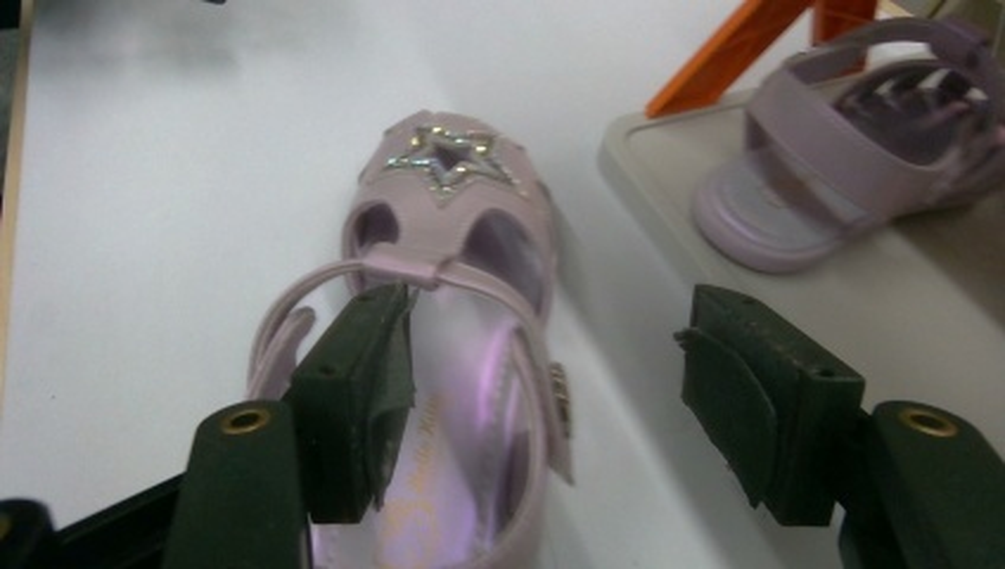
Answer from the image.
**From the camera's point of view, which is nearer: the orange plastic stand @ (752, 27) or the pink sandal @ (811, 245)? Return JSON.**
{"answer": "pink sandal"}

